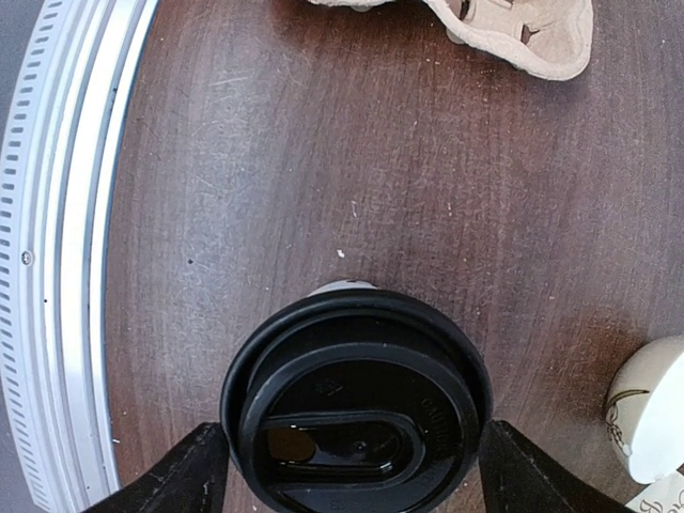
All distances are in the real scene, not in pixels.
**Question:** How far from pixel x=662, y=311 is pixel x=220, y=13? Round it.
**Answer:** 40 centimeters

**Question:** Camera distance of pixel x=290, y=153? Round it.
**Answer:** 20 centimeters

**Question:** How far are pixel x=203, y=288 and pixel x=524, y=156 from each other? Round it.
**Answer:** 22 centimeters

